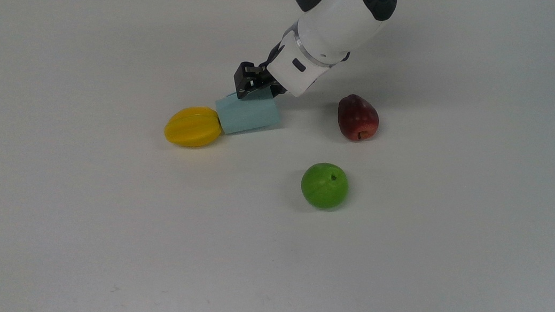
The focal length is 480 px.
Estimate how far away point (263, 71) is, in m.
0.772
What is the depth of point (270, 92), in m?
0.895
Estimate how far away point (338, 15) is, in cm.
61.1
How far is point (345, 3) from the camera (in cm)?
59.9
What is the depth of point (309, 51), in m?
0.677
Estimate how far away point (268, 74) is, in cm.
77.8
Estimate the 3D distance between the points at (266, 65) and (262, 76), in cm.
2.2
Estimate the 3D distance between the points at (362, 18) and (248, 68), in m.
0.239
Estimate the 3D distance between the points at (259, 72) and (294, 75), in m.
0.117
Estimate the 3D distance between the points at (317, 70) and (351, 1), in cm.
13.1
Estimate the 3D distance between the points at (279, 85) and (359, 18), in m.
0.301
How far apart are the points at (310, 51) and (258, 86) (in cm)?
16.0
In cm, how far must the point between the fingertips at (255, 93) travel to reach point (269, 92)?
3.0
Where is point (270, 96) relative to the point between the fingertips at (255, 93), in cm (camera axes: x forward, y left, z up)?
1.4, -2.7, -0.5
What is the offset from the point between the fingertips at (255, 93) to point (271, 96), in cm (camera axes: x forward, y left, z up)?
1.2, -2.9, -0.5
